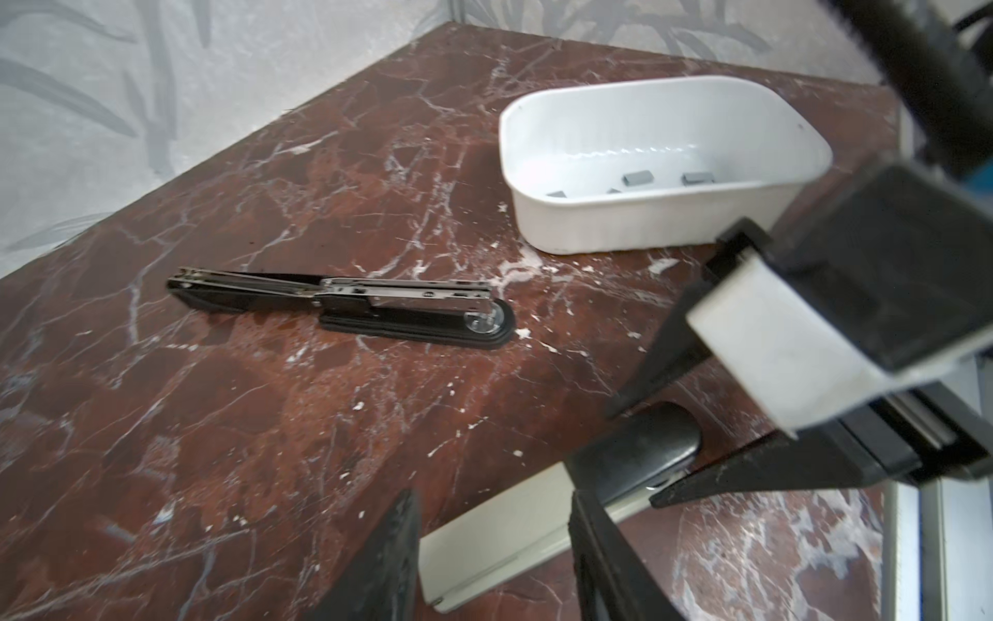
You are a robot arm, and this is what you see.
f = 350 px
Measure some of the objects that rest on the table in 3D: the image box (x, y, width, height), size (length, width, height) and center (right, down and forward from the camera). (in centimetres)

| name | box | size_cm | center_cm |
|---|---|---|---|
| black open stapler | [167, 268, 348, 81] | [28.3, 3.4, 3.3] | [-12.8, -0.6, 27.7] |

